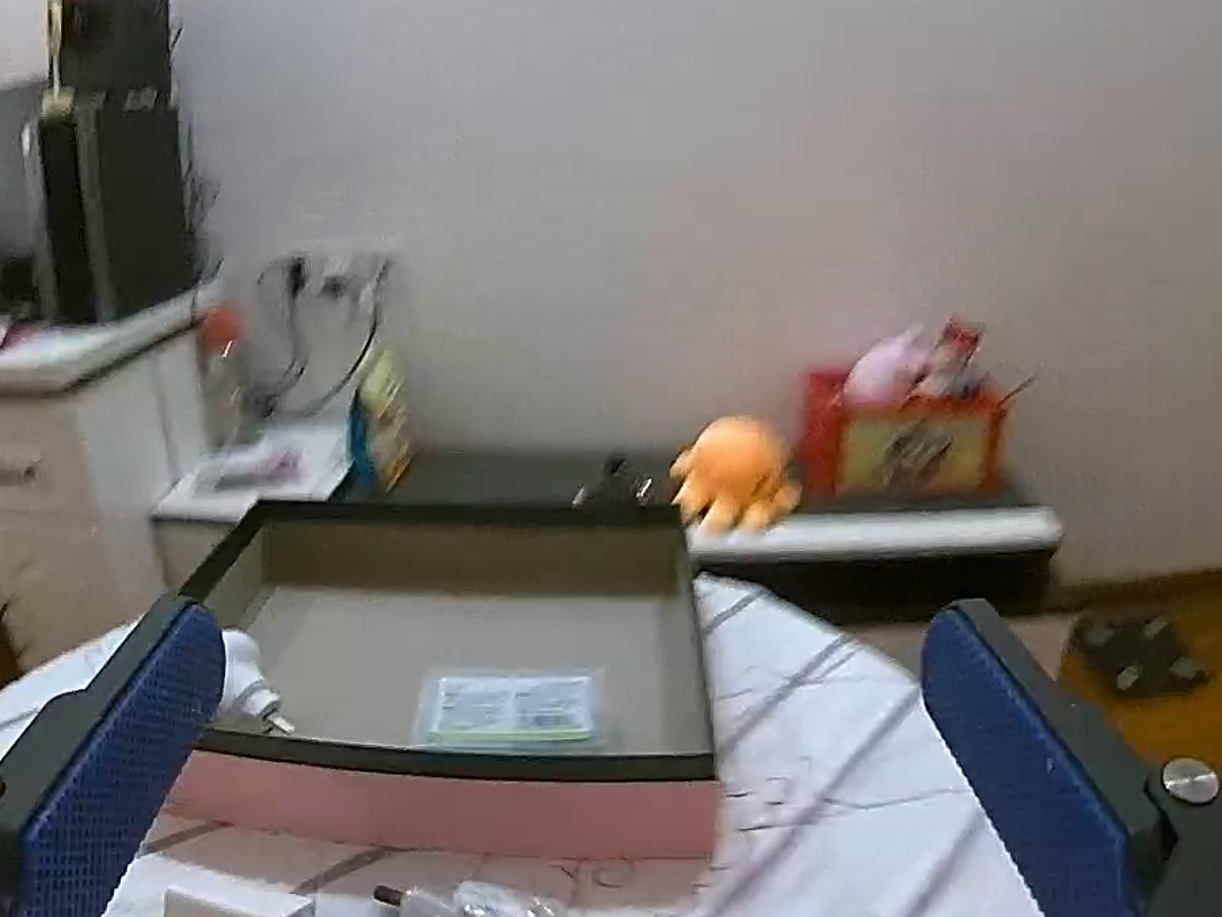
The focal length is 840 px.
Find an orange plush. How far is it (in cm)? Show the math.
Location: (730, 478)
Edge pixels: (679, 478), (786, 469)
Span in pixels = √((786 − 679)² + (478 − 469)²) = 107 px
True span ≈ 16.6 cm
Distance from the camera = focal length × true span / span in pixels = 840 × 16.6 / 107 = 130.3 cm
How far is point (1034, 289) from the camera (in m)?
1.395
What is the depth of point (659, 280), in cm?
145.8
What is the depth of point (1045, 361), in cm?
142.8
